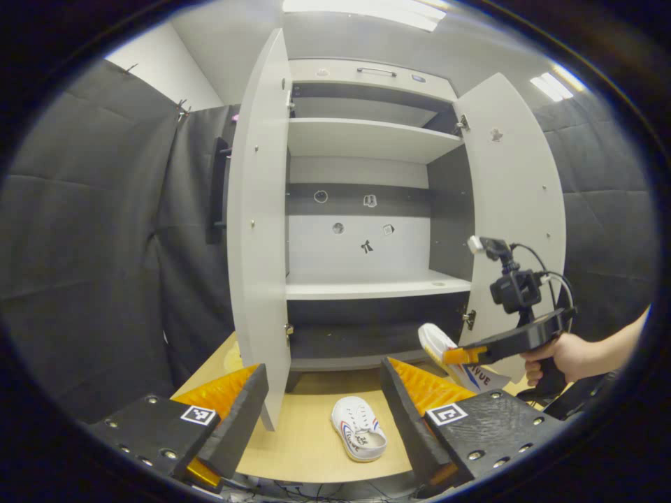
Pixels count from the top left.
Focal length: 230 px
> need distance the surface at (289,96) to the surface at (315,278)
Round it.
Approximately 58 cm
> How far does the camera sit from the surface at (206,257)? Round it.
Approximately 80 cm
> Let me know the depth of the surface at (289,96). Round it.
Approximately 41 cm
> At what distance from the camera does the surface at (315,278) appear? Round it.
Approximately 66 cm
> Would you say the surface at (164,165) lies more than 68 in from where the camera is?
No
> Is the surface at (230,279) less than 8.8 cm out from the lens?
No
